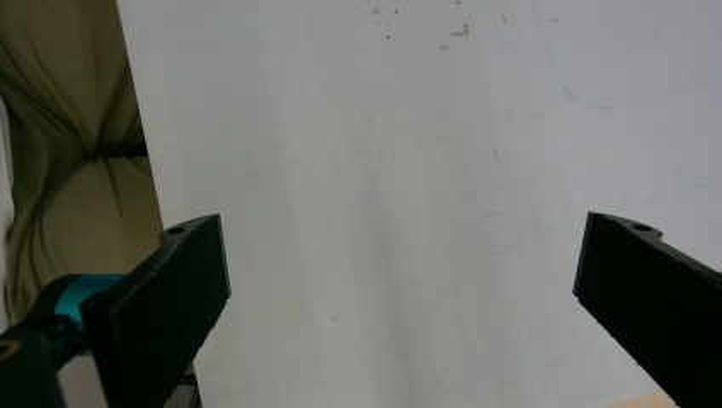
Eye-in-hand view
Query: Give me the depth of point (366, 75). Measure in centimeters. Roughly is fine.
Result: About 27 cm.
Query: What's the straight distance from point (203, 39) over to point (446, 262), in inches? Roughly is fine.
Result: About 9 in.
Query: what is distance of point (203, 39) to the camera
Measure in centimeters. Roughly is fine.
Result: About 27 cm.
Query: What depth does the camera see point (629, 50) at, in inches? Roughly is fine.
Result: About 11 in.
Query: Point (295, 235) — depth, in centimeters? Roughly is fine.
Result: About 26 cm.
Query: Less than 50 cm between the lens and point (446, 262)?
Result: Yes.
